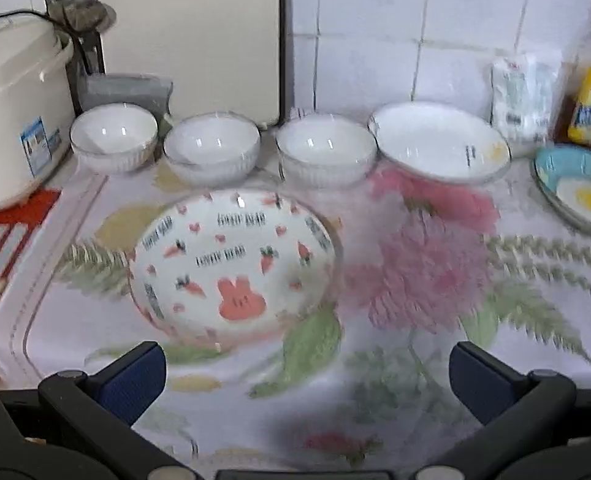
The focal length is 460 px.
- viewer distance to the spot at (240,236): 19.1 inches
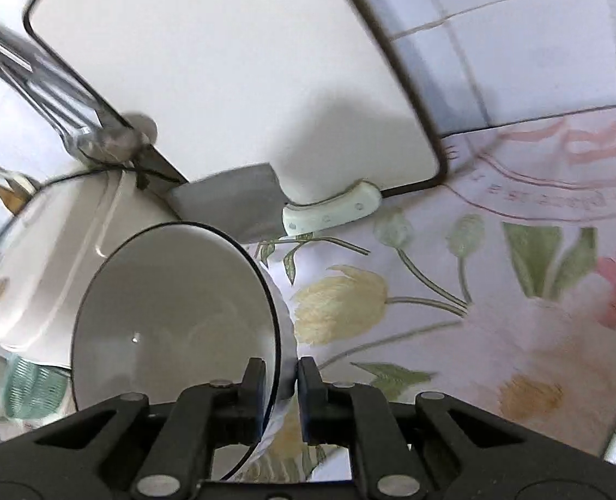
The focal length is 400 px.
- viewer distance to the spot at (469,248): 12.3 inches
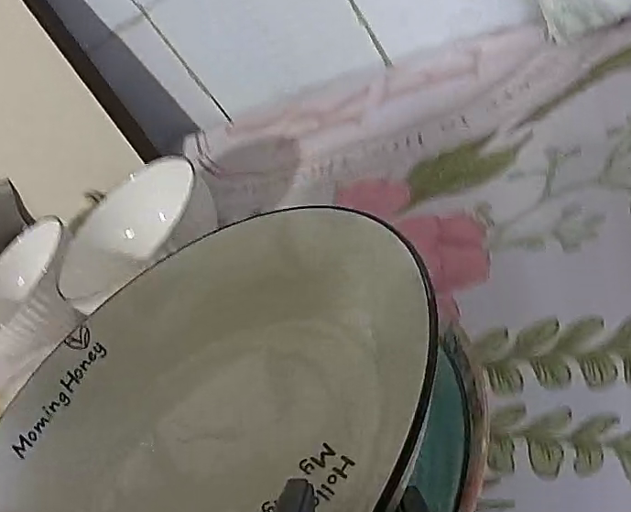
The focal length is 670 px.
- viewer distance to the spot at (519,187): 13.1 inches
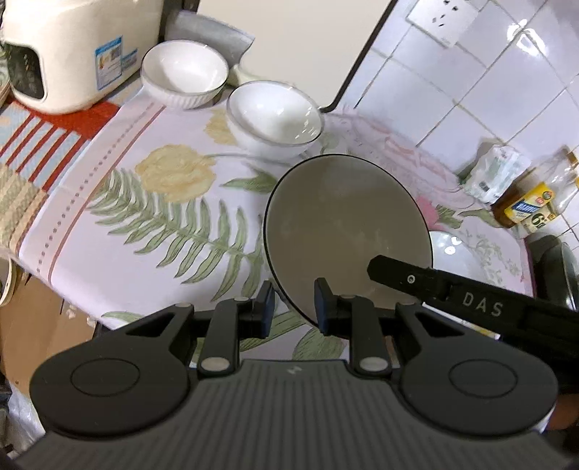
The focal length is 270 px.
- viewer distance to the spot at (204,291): 9.2 inches
